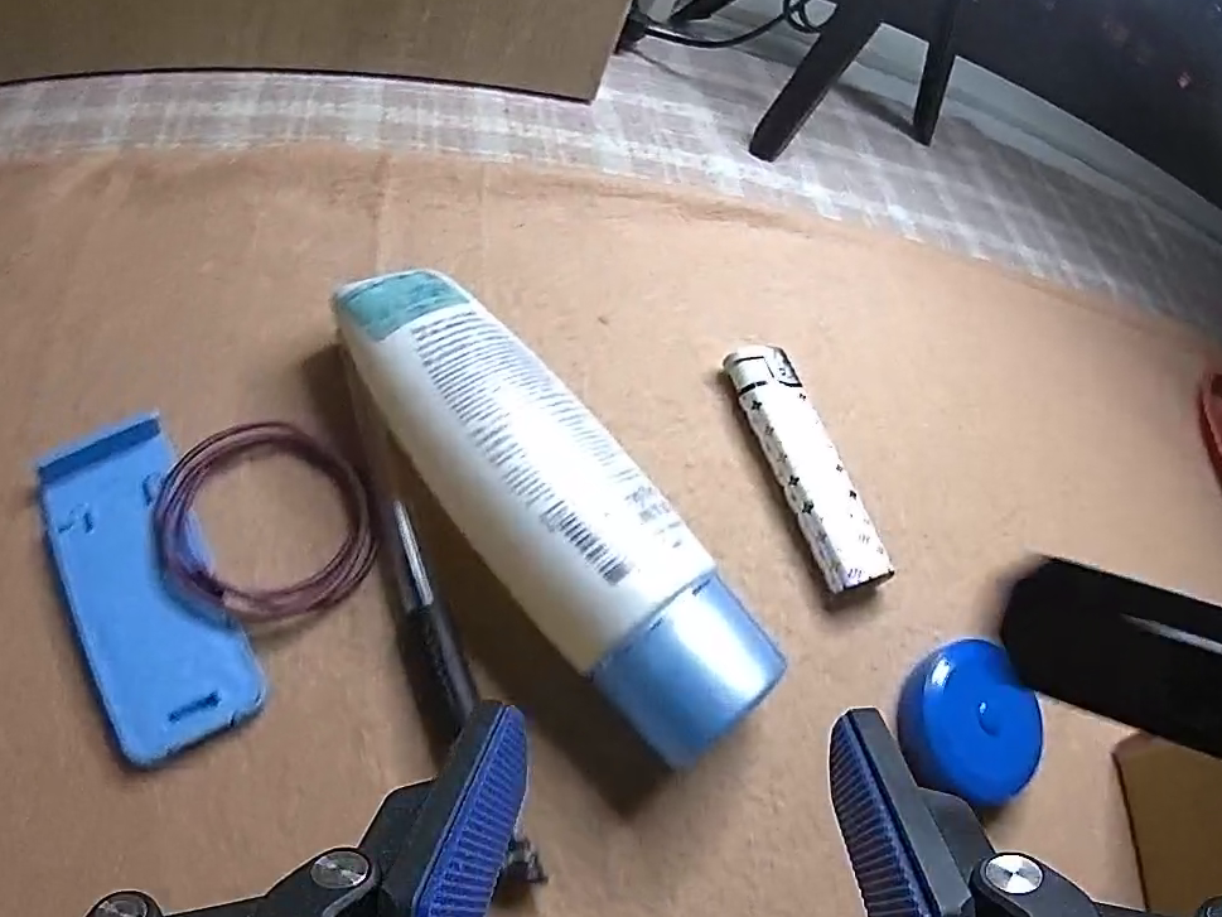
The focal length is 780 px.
Operator: If the image were rotated by 180 degrees, would the round blue lid lie to the right or left of the blue card located at (141, 597)?
Robot: Left.
Operator: If the white bottle located at (539, 496) were nudged slightly to the left from the camera's view, would the white bottle located at (539, 496) and the patterned lighter end up further apart or closer together?
Robot: Further apart.
Operator: Which way, right or left, should you tell someone standing behind the camera and facing the same way to turn so the patterned lighter is straight ahead?
Robot: Right.
Operator: To get rid of the round blue lid with a single half-width crop, which side should I cut away, right or left?
Robot: Right.
Operator: Under the convention that brightness falls off with distance from the lens in a depth image, which object shows up more brightly, the blue card located at (141, 597) or the patterned lighter?
Robot: The blue card.
Operator: Does the blue card located at (141, 597) miss out on being the less distant of it and the patterned lighter from the lens?
Robot: No.
